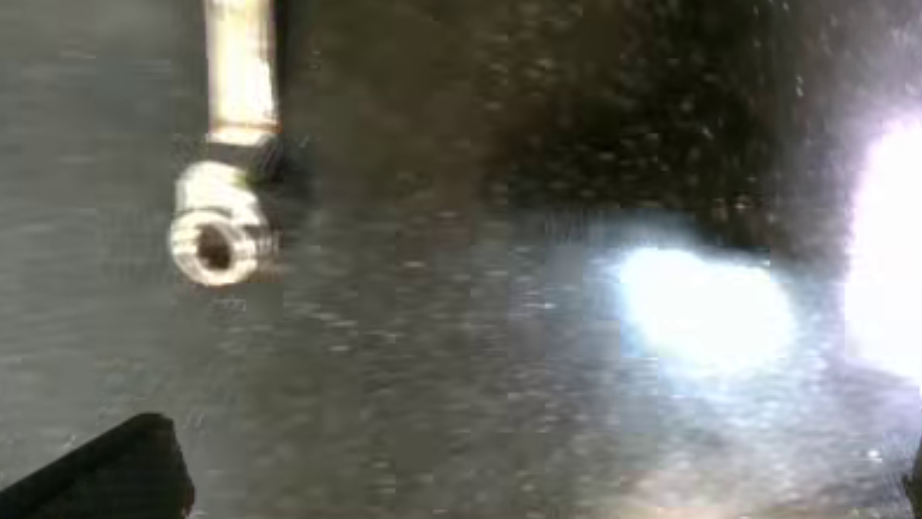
Compute the lateral displacement of the wrench near (221, 239) from the center of the fingertips. Close to 7.4 centimeters left.
Moving forward 20 centimeters along where it's aimed, does the hand stay short of the wrench near (221, 239)? nope
